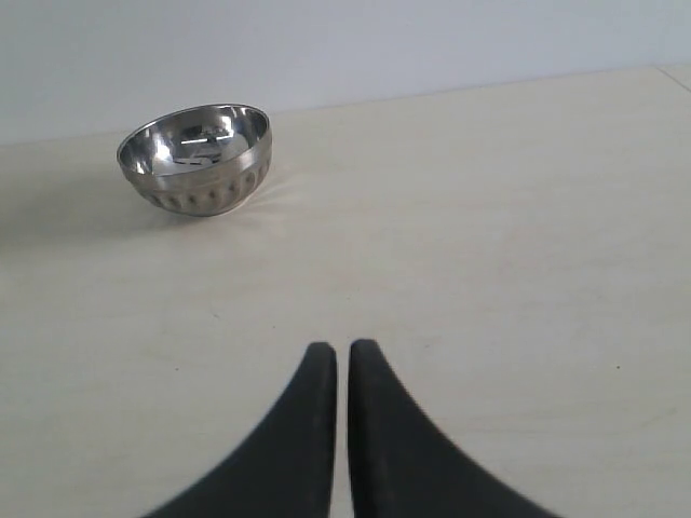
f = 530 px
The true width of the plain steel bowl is 0.120 m.
